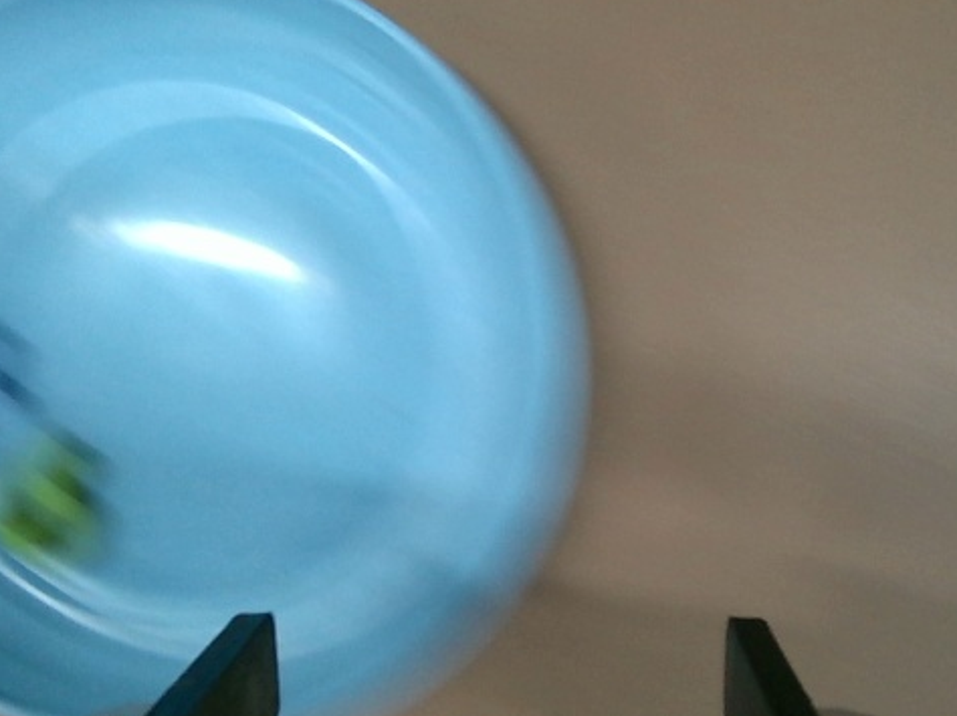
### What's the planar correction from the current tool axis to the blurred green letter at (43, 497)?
12.6 cm to the left; 2.3 cm up

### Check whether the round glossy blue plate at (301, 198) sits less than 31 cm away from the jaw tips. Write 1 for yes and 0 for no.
1

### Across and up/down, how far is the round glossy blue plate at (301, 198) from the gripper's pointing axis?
5.6 cm to the left; 10.3 cm up

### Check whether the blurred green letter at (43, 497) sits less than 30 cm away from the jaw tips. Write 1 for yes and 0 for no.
1

